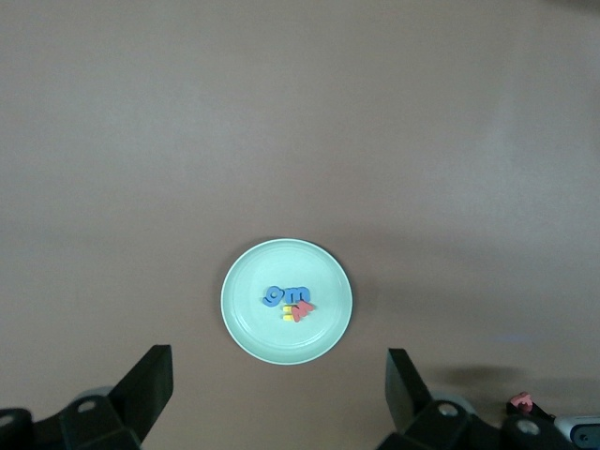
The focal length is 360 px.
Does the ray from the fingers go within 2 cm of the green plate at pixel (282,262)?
No.

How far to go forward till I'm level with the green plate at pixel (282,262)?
Approx. 40.1 cm.

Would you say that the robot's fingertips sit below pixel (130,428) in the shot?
No.

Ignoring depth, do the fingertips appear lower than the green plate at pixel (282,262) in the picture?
Yes.

